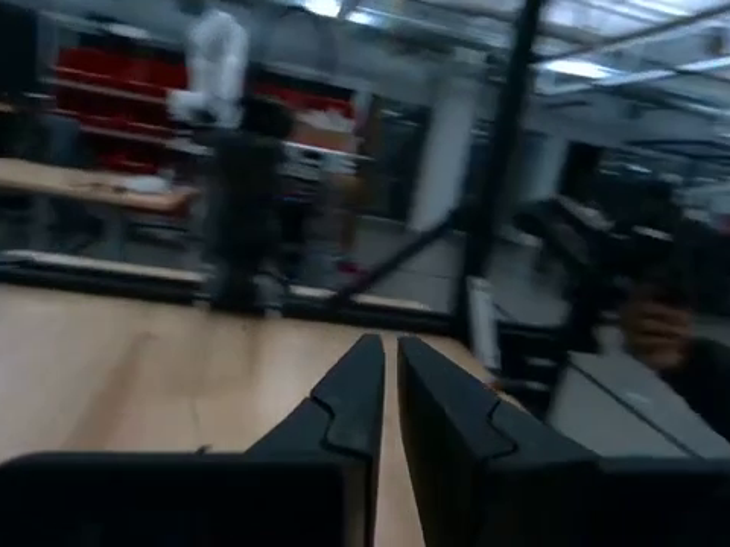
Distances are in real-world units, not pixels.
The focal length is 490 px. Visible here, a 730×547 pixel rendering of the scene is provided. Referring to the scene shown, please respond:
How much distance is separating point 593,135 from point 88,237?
182.49 inches

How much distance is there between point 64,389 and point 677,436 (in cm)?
317.0

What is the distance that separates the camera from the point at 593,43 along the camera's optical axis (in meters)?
4.762

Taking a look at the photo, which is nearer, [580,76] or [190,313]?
[190,313]

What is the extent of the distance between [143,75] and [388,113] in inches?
90.23

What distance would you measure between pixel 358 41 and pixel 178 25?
1676 millimetres

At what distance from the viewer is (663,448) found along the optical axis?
2.580m

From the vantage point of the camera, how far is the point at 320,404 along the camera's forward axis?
7.2 cm

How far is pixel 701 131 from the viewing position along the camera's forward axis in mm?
4749

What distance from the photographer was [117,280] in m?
0.734

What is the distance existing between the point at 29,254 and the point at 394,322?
595mm

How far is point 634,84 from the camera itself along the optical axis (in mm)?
4809

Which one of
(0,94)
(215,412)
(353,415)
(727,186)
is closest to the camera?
(353,415)

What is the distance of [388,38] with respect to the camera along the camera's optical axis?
4.800 metres

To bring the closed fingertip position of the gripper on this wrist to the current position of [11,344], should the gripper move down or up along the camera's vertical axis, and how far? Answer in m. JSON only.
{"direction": "down", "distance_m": 0.056}

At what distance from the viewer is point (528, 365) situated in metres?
0.837

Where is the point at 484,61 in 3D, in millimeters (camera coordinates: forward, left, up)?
(4935, -1182, 2109)

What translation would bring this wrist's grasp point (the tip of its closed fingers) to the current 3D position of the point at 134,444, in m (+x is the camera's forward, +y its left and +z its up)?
(0.284, 0.196, -0.120)

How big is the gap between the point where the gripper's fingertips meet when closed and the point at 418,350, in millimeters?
15

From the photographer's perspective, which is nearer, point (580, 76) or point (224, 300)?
point (224, 300)

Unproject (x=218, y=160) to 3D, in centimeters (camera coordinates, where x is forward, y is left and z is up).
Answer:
(54.9, 16.5, 12.7)

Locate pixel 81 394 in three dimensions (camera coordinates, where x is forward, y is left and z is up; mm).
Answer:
(450, 266, -113)

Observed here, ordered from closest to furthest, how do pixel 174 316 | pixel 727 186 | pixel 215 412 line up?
1. pixel 215 412
2. pixel 174 316
3. pixel 727 186

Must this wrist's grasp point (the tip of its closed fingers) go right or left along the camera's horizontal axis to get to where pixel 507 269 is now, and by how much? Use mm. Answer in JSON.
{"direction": "right", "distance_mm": 1358}

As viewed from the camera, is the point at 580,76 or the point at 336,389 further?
the point at 580,76

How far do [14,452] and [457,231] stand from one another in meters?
0.682

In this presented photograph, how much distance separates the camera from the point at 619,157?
495.2 cm
